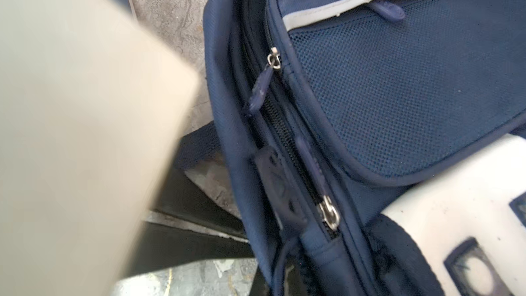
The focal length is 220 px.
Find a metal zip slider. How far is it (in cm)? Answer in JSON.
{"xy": [262, 84], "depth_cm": 11.3}
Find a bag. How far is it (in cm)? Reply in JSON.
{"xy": [408, 72], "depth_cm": 13.4}
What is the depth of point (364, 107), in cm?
12.0
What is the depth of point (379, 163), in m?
0.112
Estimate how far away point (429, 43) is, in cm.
14.6
